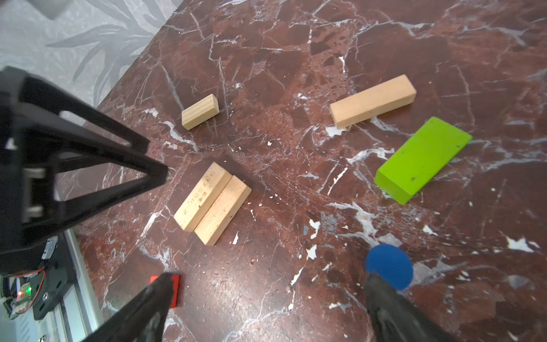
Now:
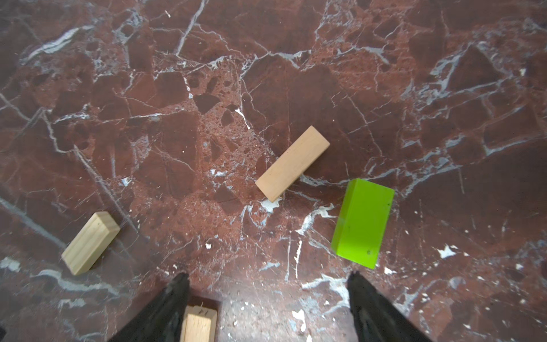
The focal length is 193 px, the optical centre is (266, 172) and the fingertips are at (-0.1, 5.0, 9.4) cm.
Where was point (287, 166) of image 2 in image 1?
[365, 100]
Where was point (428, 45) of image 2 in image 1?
out of view
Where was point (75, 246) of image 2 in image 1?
[191, 109]
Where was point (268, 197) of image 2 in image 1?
[335, 120]
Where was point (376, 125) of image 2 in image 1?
[479, 97]
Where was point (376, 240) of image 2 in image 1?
[426, 172]
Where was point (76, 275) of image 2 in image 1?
[183, 126]
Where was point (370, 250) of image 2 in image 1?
[416, 178]
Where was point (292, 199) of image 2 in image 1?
[355, 133]
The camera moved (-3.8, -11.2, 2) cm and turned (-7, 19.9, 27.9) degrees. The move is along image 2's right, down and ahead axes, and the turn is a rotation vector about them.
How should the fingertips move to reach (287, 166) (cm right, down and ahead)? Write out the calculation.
Same point in image 1: (365, 100)
Lens distortion: small
Corrected for the turn = (365, 100) rotated by (7, -19.9, -27.9) degrees = (248, 57)
Disparity in y = 57 - 166 = -109 px
Pixels from centre = 57 - 172 = -115 px
Depth = (focal length · move down - pixels from centre · move ahead) / disparity = (193 · (-11.2) - (-115) · 2) / (-109) = (-2161.6 - (-230)) / (-109) = -1931.6 / (-109) = 17.7 cm
Right of the camera = (x - centre x) · depth / focal length = (287 - 266) · 17.7 / 193 = 1.9 cm
Down from the camera = (y - centre y) · depth / focal length = (166 - 172) · 17.7 / 193 = -0.6 cm
Offset = (right, down, depth) - fingertips = (1.9, -0.6, 17.7) - (-0.1, 5.0, 9.4) = (2.0, -5.6, 8.3) cm
If I closed now, would that point be between the fingertips? no
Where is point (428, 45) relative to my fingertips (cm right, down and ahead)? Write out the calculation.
Same point in image 1: out of view, so can't triangulate
Depth ≈ 18.9 cm
Right of the camera ≈ 15.9 cm
Down from the camera ≈ -11.7 cm
Offset = (right, down, depth) - fingertips = (15.9, -11.7, 18.9) - (-0.1, 5.0, 9.4) = (16.0, -16.7, 9.5) cm
If I closed now, would that point be between the fingertips? no
